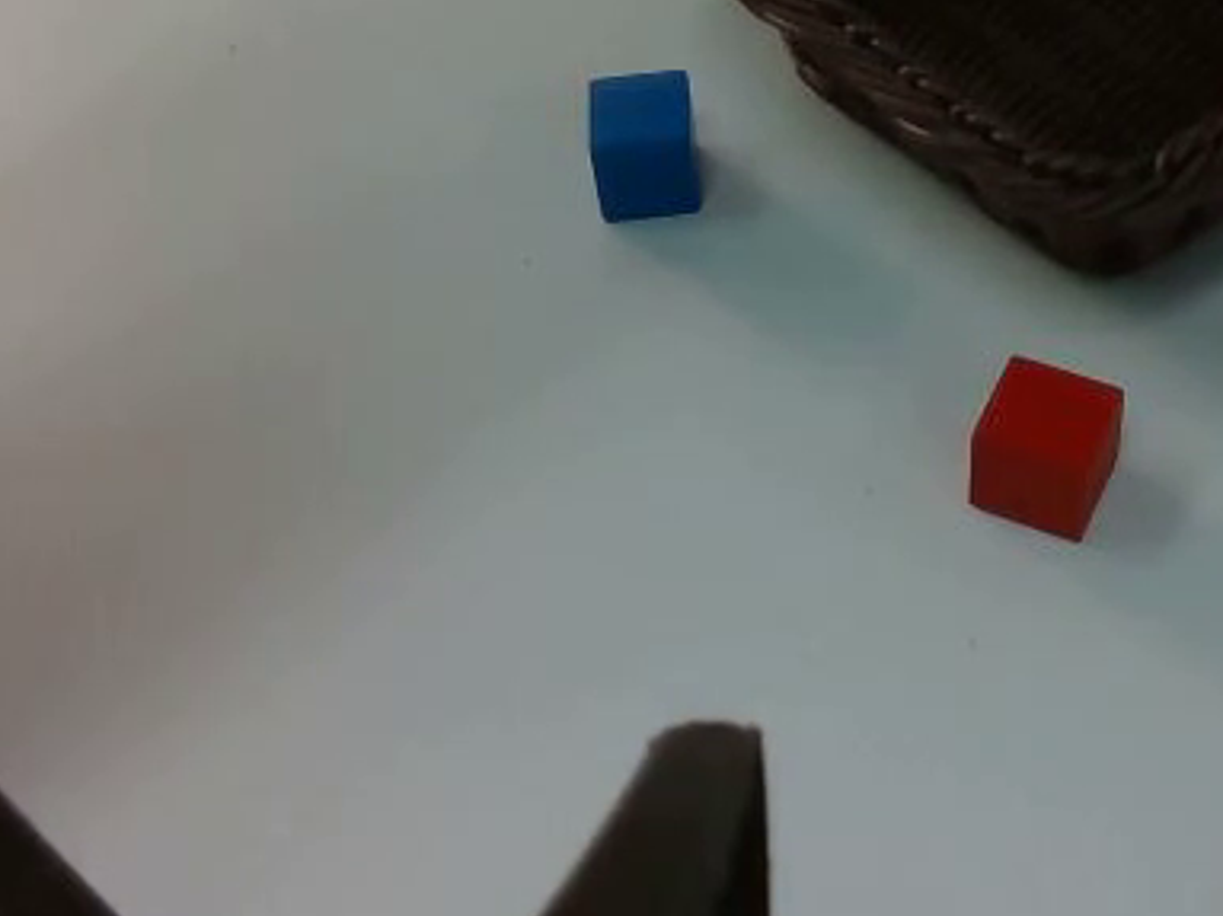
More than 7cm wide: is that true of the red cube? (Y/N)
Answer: N.
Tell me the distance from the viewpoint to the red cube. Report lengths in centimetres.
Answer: About 45.8cm.
